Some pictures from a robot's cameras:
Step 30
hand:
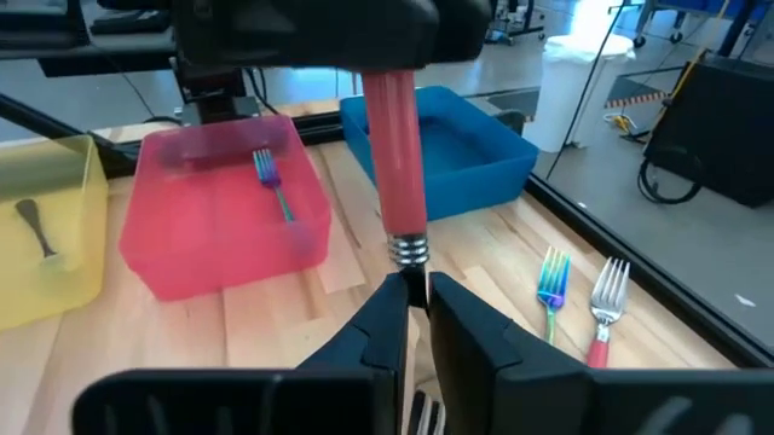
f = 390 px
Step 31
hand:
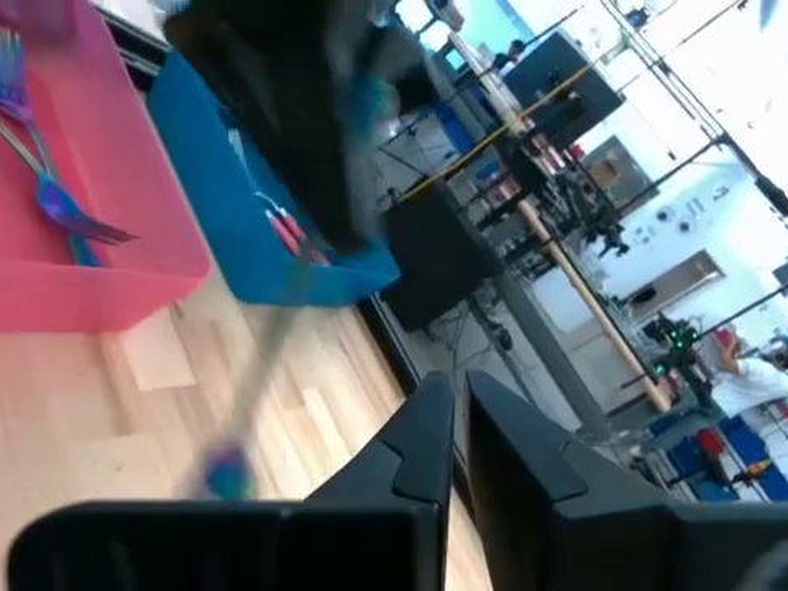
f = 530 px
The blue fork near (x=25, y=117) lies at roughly 0.35 meters from the camera.
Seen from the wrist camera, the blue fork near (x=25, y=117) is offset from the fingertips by 0.27 meters to the left.
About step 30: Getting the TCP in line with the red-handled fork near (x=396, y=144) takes 0.01 meters to the left and 0.04 meters up.
